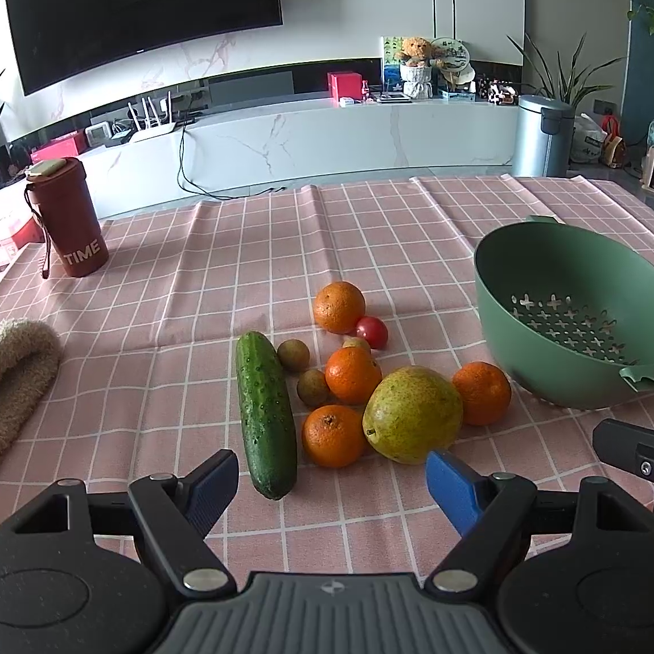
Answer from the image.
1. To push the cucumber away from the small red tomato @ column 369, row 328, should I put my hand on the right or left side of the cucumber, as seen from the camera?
Right
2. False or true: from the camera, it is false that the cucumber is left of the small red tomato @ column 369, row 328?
False
